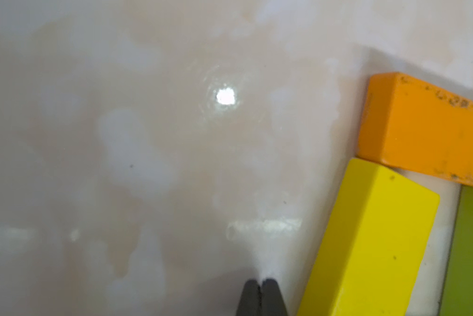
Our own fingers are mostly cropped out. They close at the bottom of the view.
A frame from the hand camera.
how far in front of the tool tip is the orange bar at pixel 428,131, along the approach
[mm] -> 30 millimetres
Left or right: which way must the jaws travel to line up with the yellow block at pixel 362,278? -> right
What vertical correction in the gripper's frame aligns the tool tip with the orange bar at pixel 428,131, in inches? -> 1.5 inches up
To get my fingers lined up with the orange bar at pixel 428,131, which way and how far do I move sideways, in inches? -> 2.2 inches to the right
